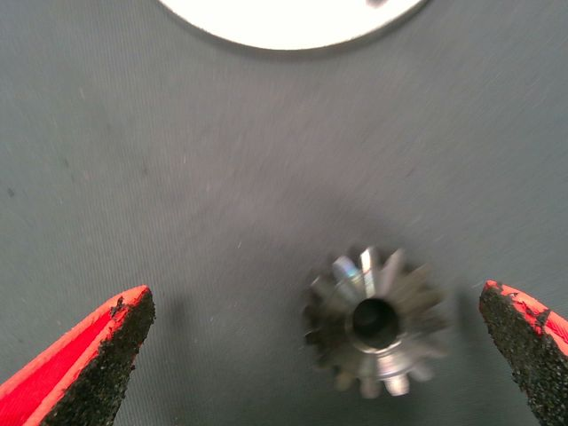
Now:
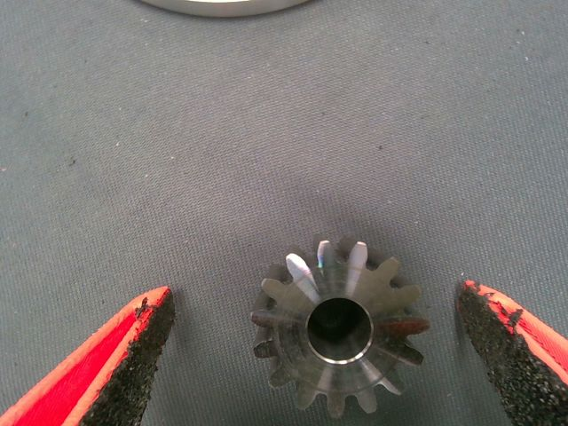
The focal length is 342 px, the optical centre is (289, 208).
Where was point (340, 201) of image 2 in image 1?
[373, 216]
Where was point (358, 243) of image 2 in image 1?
[396, 252]
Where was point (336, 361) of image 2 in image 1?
[371, 351]
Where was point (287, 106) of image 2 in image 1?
[332, 134]
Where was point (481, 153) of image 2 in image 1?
[496, 182]
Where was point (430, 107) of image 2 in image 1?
[454, 140]
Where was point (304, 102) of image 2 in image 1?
[346, 131]
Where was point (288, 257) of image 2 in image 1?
[336, 262]
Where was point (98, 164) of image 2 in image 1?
[166, 175]
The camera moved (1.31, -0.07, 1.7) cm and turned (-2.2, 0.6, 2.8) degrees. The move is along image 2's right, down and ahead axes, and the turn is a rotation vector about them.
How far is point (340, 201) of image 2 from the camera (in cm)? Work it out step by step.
Same point in image 1: (373, 216)
Lens distortion: small
Without the rotation = (373, 216) rotated by (2.2, -0.6, -2.8) degrees = (369, 199)
Disparity in x = 369 - 340 = 29 px
Pixels from centre = 369 - 289 = 80 px
Depth = (focal length * move right - pixels from centre * move ahead) / disparity = (342 * 1.31 - 80 * 1.7) / 29 = (448.02 - 136) / 29 = 312.02 / 29 = 10.8 cm
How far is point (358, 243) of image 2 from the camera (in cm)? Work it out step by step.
Same point in image 1: (396, 252)
Lens distortion: small
Without the rotation = (396, 252) rotated by (2.2, -0.6, -2.8) degrees = (393, 233)
Disparity in x = 393 - 358 = 35 px
Pixels from centre = 393 - 289 = 104 px
Depth = (focal length * move right - pixels from centre * move ahead) / disparity = (342 * 1.31 - 104 * 1.7) / 35 = (448.02 - 176.8) / 35 = 271.22 / 35 = 7.7 cm
